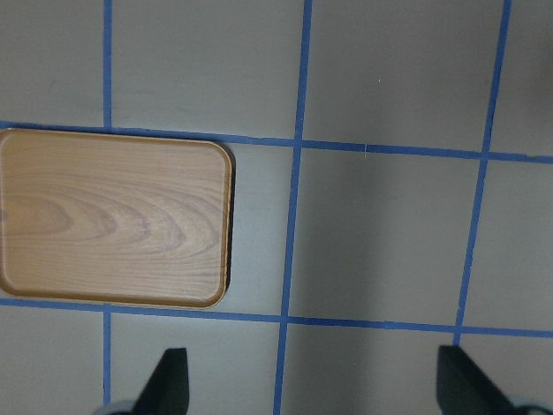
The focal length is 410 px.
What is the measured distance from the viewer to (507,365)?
57.2 centimetres

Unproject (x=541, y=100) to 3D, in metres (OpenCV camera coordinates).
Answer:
(0.335, -0.136, 0.513)

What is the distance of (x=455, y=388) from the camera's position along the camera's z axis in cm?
13.2

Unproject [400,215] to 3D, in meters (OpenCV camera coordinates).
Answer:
(0.164, 0.011, 0.538)

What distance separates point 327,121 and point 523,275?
33.9cm

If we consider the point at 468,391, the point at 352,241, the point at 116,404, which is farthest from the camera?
the point at 116,404

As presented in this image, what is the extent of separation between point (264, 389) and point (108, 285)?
0.261 m

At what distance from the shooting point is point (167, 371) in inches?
5.08

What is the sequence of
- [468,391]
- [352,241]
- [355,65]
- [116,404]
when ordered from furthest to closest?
[116,404] → [352,241] → [355,65] → [468,391]

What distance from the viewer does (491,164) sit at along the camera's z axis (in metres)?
0.527

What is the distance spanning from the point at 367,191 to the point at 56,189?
1.319 feet

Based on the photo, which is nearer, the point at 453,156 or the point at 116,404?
the point at 453,156

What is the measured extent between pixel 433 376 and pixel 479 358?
69 millimetres

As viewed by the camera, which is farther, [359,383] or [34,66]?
[359,383]

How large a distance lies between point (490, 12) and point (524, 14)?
0.042 m

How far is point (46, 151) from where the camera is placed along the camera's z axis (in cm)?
52.3

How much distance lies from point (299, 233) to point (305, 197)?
4.9cm

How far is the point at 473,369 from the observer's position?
12.7 centimetres

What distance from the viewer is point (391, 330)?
563 mm

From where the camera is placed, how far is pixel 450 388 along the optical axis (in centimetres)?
13.6

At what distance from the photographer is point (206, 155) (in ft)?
1.717

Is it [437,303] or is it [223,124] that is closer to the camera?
[223,124]

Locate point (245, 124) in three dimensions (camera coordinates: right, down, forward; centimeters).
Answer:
(-4.0, -10.6, 51.9)
